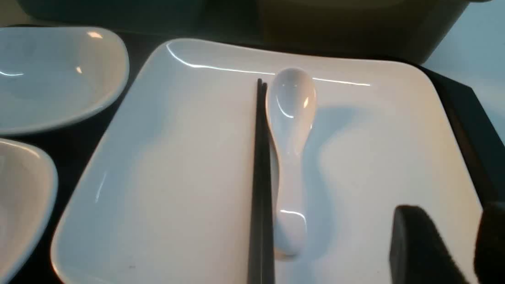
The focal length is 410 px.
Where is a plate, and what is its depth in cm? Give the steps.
Location: (183, 160)
Opposite edges: (90, 161), (464, 161)
Span in the image = 464 - 90 = 374 px
Physical span ≈ 24.7 cm
Depth = focal length · physical span / span in the image = 410 · 24.7 / 374 = 27.1 cm
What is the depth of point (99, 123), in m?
0.292
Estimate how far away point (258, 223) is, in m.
0.246
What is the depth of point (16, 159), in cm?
24.2
